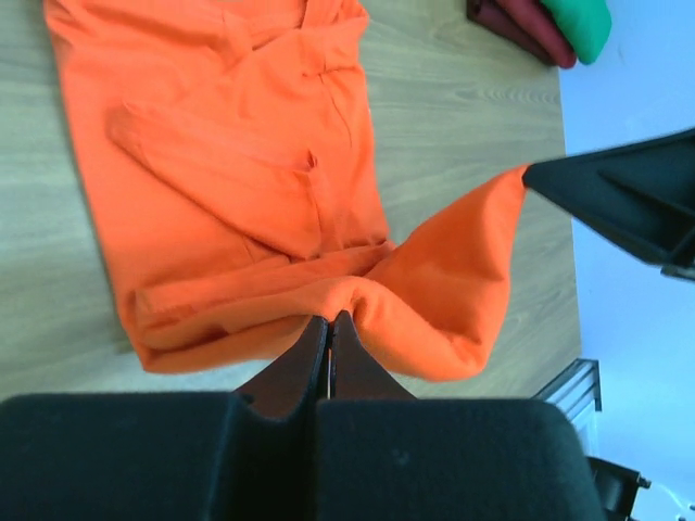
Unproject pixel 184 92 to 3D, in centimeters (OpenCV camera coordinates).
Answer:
(-10.3, -10.7, 26.2)

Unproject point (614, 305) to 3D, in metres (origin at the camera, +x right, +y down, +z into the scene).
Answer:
(0.417, 0.063, 0.666)

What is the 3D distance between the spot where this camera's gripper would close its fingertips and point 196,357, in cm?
11.7

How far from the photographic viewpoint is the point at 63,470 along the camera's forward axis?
1.17 inches

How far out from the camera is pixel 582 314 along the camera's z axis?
0.699m

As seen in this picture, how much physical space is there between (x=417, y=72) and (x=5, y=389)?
0.412m

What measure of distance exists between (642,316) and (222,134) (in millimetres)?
666

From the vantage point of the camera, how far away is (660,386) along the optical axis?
25.89 inches

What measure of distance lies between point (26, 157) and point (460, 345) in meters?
0.238

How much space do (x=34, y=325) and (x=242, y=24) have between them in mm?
222

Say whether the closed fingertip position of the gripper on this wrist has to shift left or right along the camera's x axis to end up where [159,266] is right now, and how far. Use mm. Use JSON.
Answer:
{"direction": "left", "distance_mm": 110}

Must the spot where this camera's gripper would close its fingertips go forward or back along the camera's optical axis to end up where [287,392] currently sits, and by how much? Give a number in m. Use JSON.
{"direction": "back", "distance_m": 0.071}

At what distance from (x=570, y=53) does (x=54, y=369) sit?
0.665m

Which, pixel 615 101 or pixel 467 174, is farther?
pixel 615 101

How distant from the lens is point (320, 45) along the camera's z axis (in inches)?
12.51

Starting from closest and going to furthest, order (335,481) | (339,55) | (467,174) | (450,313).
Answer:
(335,481) → (450,313) → (339,55) → (467,174)

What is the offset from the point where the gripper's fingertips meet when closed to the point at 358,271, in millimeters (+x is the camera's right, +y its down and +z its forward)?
(13, -14, 179)

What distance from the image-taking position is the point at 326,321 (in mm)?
131

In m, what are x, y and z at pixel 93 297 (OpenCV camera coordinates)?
(-0.146, 0.018, 0.239)

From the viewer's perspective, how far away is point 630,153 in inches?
8.22

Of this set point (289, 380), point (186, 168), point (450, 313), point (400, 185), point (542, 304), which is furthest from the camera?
point (542, 304)

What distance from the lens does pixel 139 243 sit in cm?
25.1

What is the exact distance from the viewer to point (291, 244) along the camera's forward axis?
30.6 cm

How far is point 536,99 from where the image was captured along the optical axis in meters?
0.595

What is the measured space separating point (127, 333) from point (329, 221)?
0.159 meters

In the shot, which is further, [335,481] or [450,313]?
[450,313]

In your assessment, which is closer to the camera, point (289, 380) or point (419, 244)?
point (289, 380)
